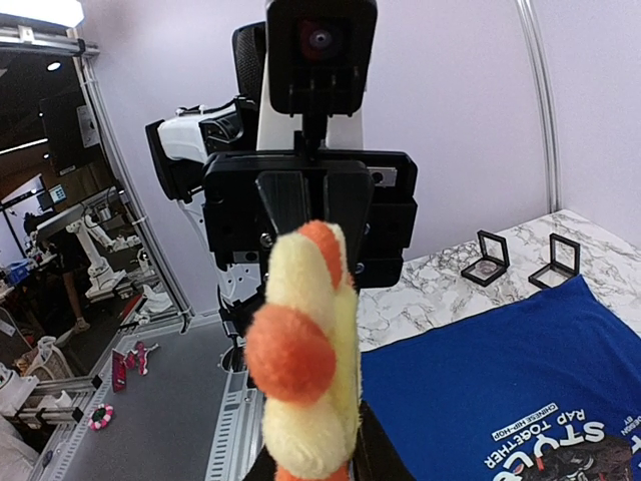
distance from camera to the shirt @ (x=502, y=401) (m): 0.368
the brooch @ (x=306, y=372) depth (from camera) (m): 0.046
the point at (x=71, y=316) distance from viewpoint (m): 3.164
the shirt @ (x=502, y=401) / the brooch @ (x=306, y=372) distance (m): 0.443
